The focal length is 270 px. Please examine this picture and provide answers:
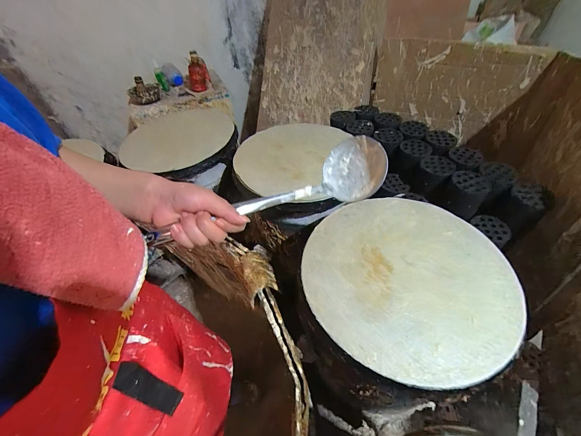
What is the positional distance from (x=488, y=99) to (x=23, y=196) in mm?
1491

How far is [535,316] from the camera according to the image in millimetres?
871

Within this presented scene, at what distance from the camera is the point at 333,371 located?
61.2cm

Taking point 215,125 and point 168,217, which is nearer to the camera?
point 168,217

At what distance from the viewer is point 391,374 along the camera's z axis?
396 mm

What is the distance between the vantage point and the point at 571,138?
814mm

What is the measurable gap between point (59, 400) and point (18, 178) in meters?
0.161

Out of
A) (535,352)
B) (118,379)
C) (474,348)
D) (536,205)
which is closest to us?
(118,379)

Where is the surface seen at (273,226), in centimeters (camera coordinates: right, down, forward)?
(-4.9, 2.5, 76.8)

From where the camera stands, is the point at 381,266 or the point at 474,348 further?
the point at 381,266

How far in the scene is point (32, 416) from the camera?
0.177m

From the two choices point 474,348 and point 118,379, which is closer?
point 118,379

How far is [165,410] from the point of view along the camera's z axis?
0.391m

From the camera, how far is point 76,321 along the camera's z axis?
0.659 ft

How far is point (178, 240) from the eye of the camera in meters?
0.310

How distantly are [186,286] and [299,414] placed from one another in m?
1.103

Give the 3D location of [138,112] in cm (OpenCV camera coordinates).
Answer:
(-64.5, -44.6, 112.7)

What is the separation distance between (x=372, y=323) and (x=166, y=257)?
3.794ft

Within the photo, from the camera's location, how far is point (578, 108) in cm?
80.7

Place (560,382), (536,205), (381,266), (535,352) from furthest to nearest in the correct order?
(535,352) → (560,382) → (536,205) → (381,266)

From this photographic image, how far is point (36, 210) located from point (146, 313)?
0.998 ft

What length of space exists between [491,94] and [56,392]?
151.9 centimetres

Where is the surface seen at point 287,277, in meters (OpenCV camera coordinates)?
(-0.011, 0.199, 0.883)
